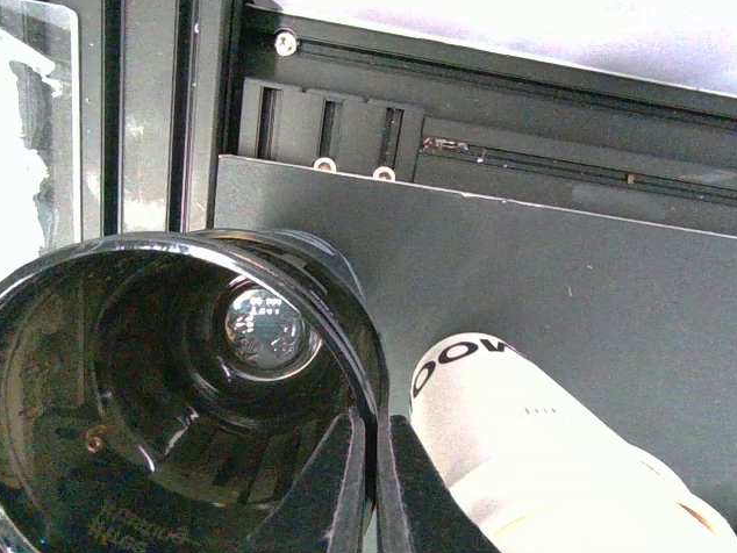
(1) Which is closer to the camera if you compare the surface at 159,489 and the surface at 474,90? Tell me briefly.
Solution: The surface at 159,489.
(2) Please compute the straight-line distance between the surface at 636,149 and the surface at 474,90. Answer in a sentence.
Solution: I'd say 10.0 cm.
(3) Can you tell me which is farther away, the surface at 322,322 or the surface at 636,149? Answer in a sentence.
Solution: The farther one is the surface at 636,149.
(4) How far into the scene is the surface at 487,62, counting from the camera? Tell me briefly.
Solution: 24.3 cm.
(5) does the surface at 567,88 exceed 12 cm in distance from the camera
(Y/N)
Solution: Y
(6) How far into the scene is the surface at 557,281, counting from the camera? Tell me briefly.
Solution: 22.9 cm from the camera.
